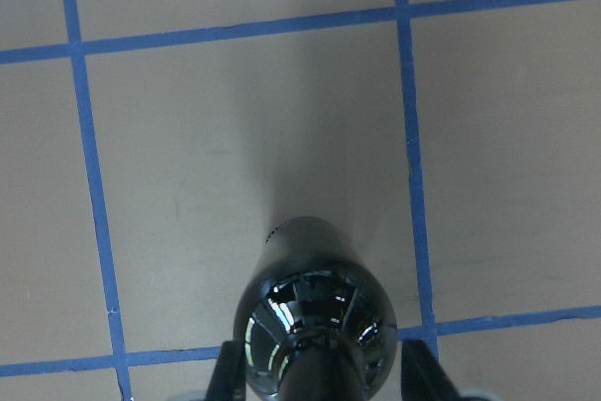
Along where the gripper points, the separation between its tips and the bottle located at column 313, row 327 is 2.4 cm.
